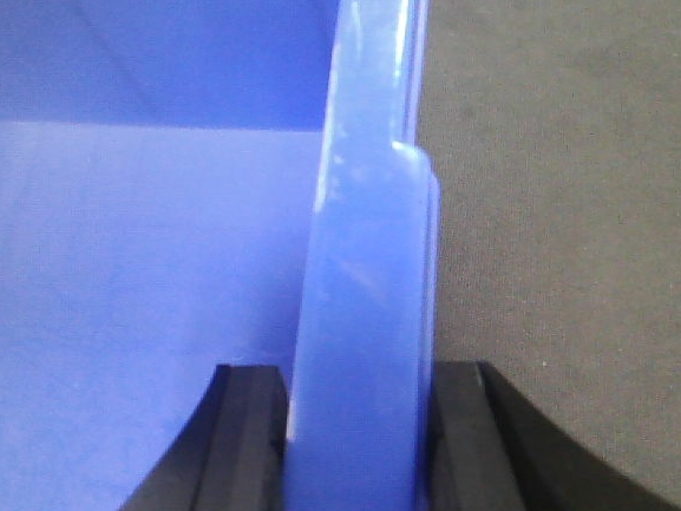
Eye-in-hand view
Looking at this photo, is the spot at pixel column 544, row 377 or the spot at pixel column 2, row 281 farther from where the picture was taken?
spot at pixel column 544, row 377
Which has the larger depth value, the spot at pixel column 175, row 288 or the spot at pixel column 266, row 504?
spot at pixel column 175, row 288
Measure how far the spot at pixel column 544, row 377 and the spot at pixel column 543, row 203 are from each other. [centimeters] Just the number.
14.3
If I drew a straight line from the spot at pixel column 347, row 230 to the spot at pixel column 175, row 288, how long would it be? [centimeters] Just the number.
20.4
How far is the spot at pixel column 266, row 504 away from the spot at pixel column 270, row 342? [centimeters] Just the number.
20.9
which one is more distant the spot at pixel column 543, row 203 or the spot at pixel column 347, row 230
spot at pixel column 543, row 203
